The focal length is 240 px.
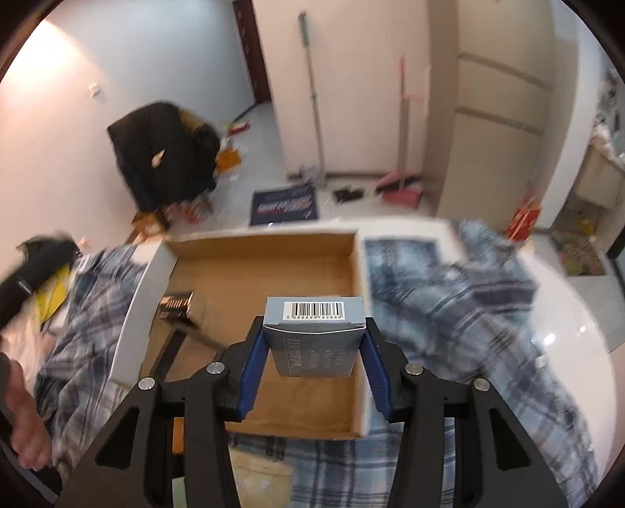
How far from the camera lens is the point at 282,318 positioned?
0.340 ft

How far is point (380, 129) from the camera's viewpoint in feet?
4.13

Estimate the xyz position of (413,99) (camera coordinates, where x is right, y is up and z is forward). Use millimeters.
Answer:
(582, 925, 1053)

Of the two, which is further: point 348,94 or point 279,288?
point 348,94

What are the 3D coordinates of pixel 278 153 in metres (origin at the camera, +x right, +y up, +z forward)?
(-0.298, 0.974, 2.010)

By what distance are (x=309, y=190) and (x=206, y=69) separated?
7.684ft

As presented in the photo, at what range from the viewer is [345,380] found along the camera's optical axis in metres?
0.18

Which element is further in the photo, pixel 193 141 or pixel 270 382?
pixel 193 141

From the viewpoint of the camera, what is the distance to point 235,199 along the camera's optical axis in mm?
1647

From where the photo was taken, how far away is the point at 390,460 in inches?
5.30

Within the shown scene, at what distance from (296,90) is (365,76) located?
0.41 m

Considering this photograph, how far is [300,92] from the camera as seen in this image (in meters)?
1.15

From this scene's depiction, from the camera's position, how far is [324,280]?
244 mm

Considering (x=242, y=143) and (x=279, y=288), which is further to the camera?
(x=242, y=143)

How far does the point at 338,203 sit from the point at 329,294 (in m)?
1.29

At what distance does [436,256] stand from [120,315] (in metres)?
0.41

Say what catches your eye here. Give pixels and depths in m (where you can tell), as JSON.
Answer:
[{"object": "grey-blue barcoded box", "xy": [315, 336], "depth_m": 0.105}, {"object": "black charger", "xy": [178, 307], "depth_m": 0.209}, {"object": "cream tin", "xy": [260, 479]}, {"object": "plaid cloth", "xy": [449, 297], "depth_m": 0.198}, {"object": "round white table", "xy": [578, 324]}, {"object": "shallow cardboard box", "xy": [156, 274], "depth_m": 0.245}]

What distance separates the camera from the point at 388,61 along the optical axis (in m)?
0.91
